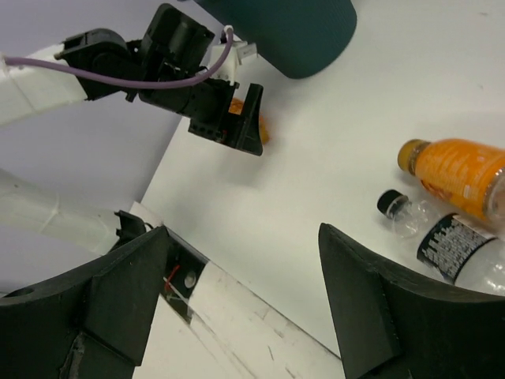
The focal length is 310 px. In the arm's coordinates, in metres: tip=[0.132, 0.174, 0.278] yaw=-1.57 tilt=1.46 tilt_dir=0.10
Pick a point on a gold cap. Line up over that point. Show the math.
Gold cap: pixel (411, 148)
Where the gripper would land: (419, 310)
Error right in the image ~ 0.049 m (measured in the arm's xy plane; from this camera angle, the point appears left of the landing spot)
Error up in the image ~ 0.155 m
Image right, in the arm's axes = (cos(yaw), sin(yaw)) = (cos(-1.57), sin(-1.57)) = (0.001, -1.000)
Image up, in the arm's axes = (-sin(yaw), cos(yaw)) = (1.000, 0.001)
Move = error right * image right + error up * image up = 0.049 * (0.001, -1.000) + 0.155 * (1.000, 0.001) = (0.155, -0.049) m
Target = tip + move = (0.132, 0.174) + (0.155, -0.049) = (0.287, 0.125) m
Distance to move = sqrt(0.155**2 + (-0.049)**2) = 0.163 m
Lined up before moving (within 0.02 m)? 0.163 >= 0.02, so no
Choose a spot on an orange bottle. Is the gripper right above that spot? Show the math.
Orange bottle: pixel (460, 171)
Where the gripper would land: (419, 310)
Error right in the image ~ 0.083 m
Error up in the image ~ 0.094 m
Image right, in the arm's axes = (cos(yaw), sin(yaw)) = (cos(-1.57), sin(-1.57)) = (0.001, -1.000)
Image up, in the arm's axes = (-sin(yaw), cos(yaw)) = (1.000, 0.001)
Move = error right * image right + error up * image up = 0.083 * (0.001, -1.000) + 0.094 * (1.000, 0.001) = (0.094, -0.083) m
Target = tip + move = (0.132, 0.174) + (0.094, -0.083) = (0.226, 0.091) m
Distance to move = sqrt(0.094**2 + (-0.083)**2) = 0.125 m
Lined up (within 0.02 m)? 0.125 >= 0.02, so no
